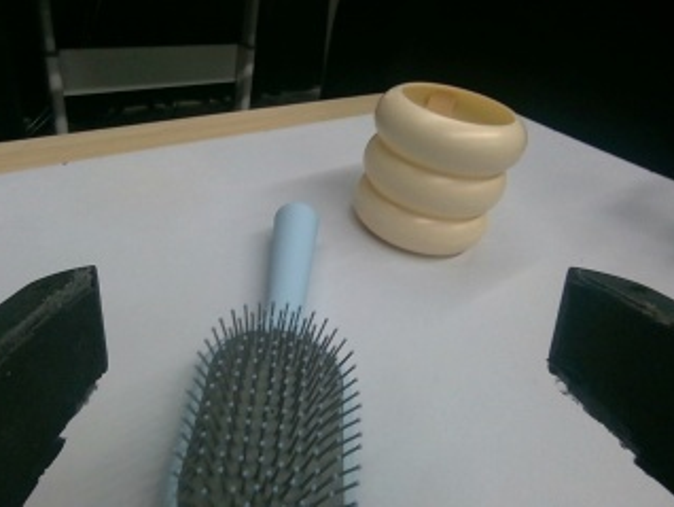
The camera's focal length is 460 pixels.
- Any idea how wide the cream holder is? A rough figure will do.
- around 9 centimeters
- depth from camera for the cream holder
A rough figure will do.
- around 28 centimeters
- Measured side to side, is the handle larger than 1 centimeter? Yes or no?
- yes
- Say how far the cream holder at (x=446, y=143) is from the handle at (x=297, y=215). A rough figure will do.
- around 10 centimeters
